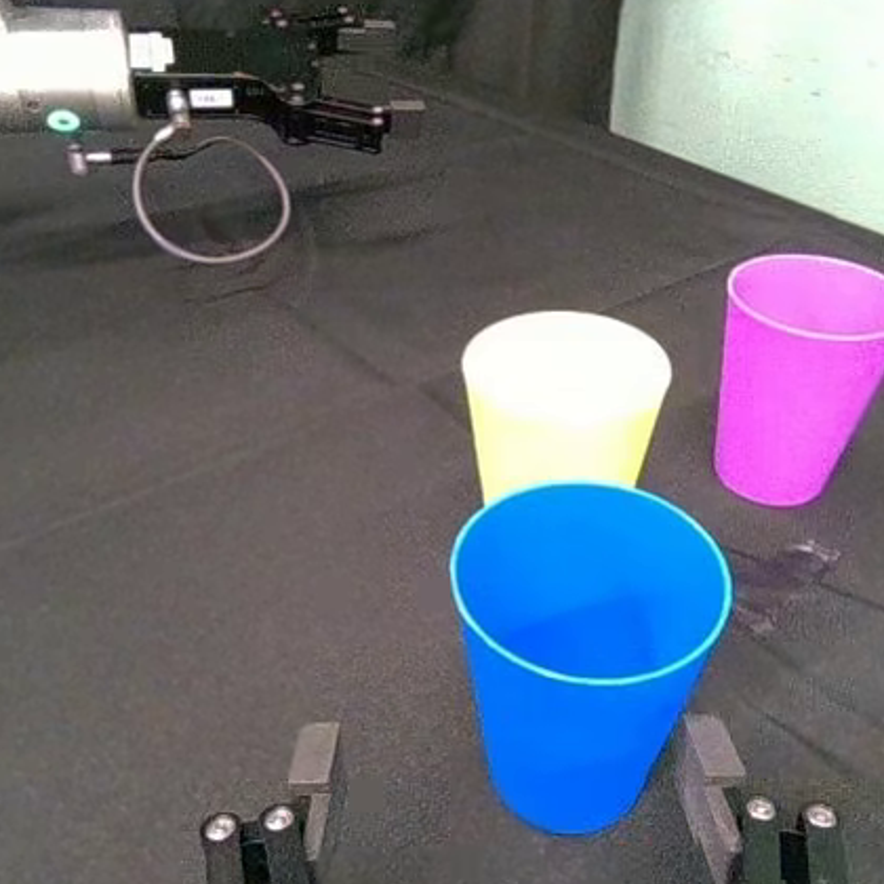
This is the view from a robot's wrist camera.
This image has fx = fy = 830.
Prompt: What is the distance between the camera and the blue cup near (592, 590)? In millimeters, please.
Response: 230 mm

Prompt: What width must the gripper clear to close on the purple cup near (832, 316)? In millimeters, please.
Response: 51 mm

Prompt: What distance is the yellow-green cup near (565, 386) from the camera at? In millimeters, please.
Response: 280 mm

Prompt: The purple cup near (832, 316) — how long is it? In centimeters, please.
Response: 9.4 cm

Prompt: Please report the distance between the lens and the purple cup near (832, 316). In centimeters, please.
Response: 31.8 cm

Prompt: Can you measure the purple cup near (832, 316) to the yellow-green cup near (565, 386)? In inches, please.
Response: 4.7 in

